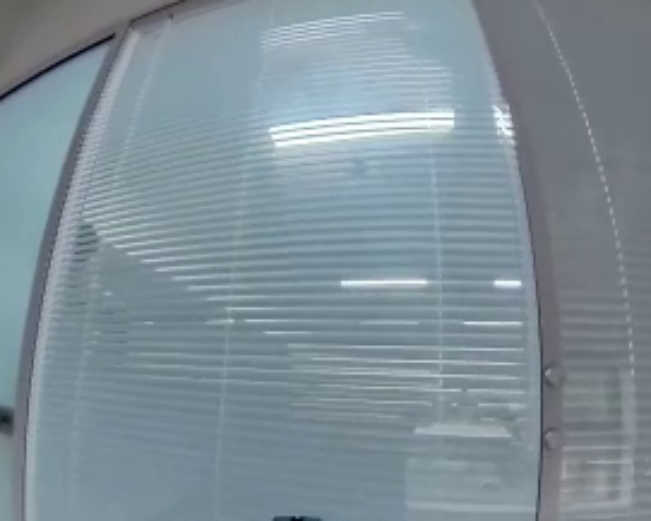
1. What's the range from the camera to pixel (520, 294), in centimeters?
Pixel (520, 294) sits about 52.9 cm away.
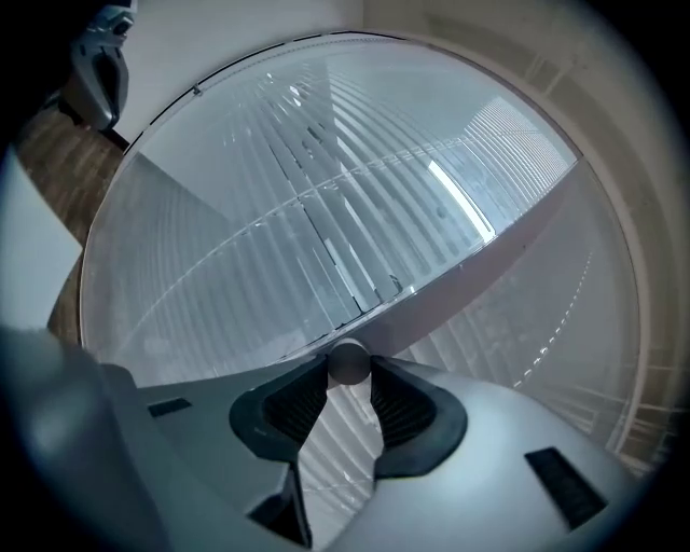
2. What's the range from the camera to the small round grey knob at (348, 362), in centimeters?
The small round grey knob at (348, 362) sits about 10.6 cm away.
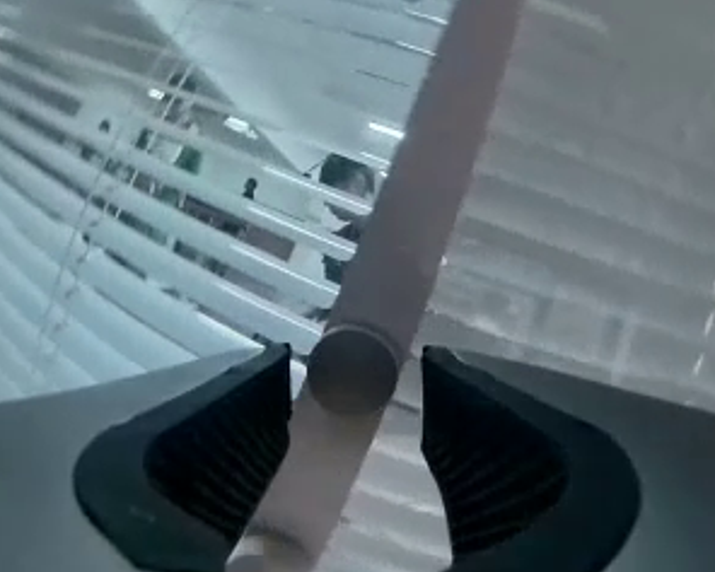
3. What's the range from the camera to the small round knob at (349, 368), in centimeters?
The small round knob at (349, 368) sits about 12.7 cm away.
